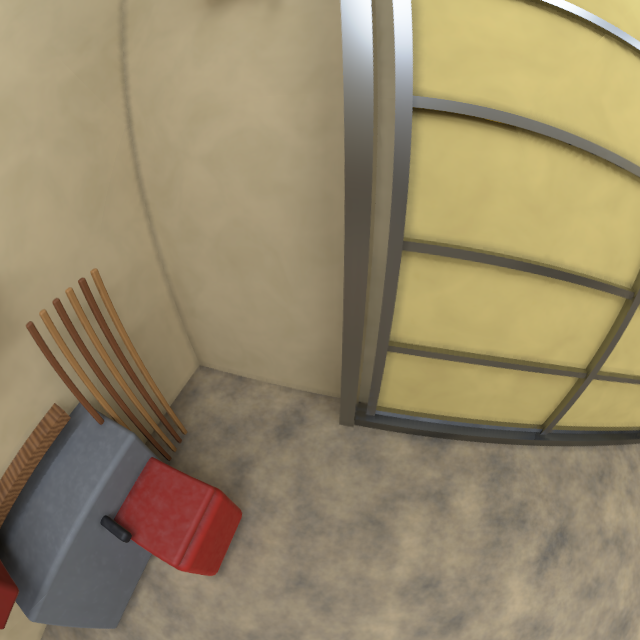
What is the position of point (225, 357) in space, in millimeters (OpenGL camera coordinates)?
(-754, -299, -2199)

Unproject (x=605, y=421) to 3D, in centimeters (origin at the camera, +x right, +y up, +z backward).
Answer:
(226.7, -80.6, -137.2)

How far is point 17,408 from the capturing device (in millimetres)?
785

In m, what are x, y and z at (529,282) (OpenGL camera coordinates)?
(0.954, 0.171, -1.063)

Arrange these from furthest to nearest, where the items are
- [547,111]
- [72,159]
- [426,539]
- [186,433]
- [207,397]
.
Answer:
1. [207,397]
2. [186,433]
3. [426,539]
4. [72,159]
5. [547,111]

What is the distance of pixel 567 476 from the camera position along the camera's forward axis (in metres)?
1.318

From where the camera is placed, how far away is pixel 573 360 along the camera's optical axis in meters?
1.201

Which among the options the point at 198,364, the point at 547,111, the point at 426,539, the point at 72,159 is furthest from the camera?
the point at 198,364

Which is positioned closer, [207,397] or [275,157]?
[275,157]

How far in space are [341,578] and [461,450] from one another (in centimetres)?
113.8

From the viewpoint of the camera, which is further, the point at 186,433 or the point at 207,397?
the point at 207,397

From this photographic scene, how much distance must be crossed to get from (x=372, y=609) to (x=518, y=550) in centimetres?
93.5

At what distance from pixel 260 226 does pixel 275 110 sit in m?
0.597

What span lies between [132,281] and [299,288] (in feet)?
3.514

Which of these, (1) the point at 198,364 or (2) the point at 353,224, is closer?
(2) the point at 353,224

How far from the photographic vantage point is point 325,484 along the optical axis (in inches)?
61.78

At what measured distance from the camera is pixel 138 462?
1100 millimetres

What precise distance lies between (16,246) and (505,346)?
245.3 centimetres

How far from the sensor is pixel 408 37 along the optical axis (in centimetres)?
59.8

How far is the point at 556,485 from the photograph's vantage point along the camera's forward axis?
1.295m

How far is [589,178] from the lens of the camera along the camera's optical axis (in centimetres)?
69.3

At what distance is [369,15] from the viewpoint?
0.541m

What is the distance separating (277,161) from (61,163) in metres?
1.121
